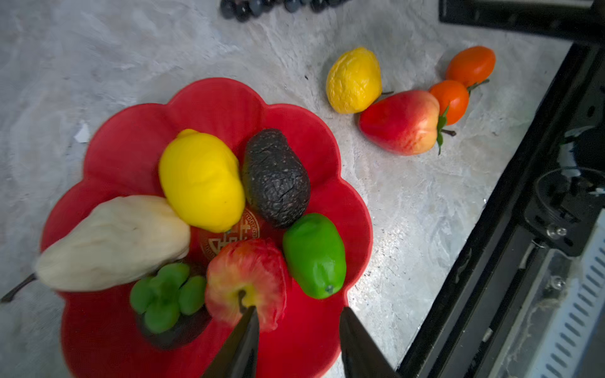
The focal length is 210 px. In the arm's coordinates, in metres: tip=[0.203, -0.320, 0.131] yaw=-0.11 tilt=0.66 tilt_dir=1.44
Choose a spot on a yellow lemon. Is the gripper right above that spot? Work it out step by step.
Yellow lemon: at (201, 180)
Going straight down, the gripper lands at: (294, 285)
Offset right in the image ≈ -0.073 m
Offset up in the image ≈ 0.073 m
Image right, in the arm's axes = (cos(yaw), sin(yaw)) = (cos(-0.11), sin(-0.11)) = (0.994, -0.110)
Image up, in the arm's axes = (-sin(yaw), cos(yaw)) = (0.110, 0.994)
Move = offset right × image right + offset up × image up = -0.073 × (0.994, -0.110) + 0.073 × (0.110, 0.994) = (-0.065, 0.081) m
Target = tip + move = (0.203, -0.320) + (-0.065, 0.081) = (0.138, -0.239) m
Length of the move = √((-0.065)² + 0.081²) = 0.104 m
Lined up (within 0.02 m)? 0.104 ≥ 0.02, so no
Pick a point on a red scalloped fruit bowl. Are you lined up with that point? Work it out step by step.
Red scalloped fruit bowl: at (222, 98)
Going straight down, the gripper lands at: (294, 285)
Offset right in the image ≈ -0.065 m
Offset up in the image ≈ 0.150 m
Image right, in the arm's axes = (cos(yaw), sin(yaw)) = (cos(-0.11), sin(-0.11)) = (0.994, -0.110)
Image up, in the arm's axes = (-sin(yaw), cos(yaw)) = (0.110, 0.994)
Move = offset right × image right + offset up × image up = -0.065 × (0.994, -0.110) + 0.150 × (0.110, 0.994) = (-0.048, 0.156) m
Target = tip + move = (0.203, -0.320) + (-0.048, 0.156) = (0.155, -0.164) m
Length of the move = √((-0.048)² + 0.156²) = 0.163 m
Lined up (within 0.02 m)? 0.163 ≥ 0.02, so no
